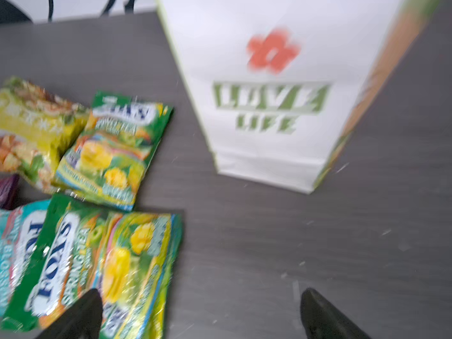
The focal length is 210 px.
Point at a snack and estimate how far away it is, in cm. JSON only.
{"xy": [17, 131], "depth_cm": 28.5}
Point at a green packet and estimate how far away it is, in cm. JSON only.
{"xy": [109, 250], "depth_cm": 22.7}
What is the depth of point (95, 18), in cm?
46.2
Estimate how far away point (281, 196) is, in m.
0.244
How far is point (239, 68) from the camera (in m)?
0.128
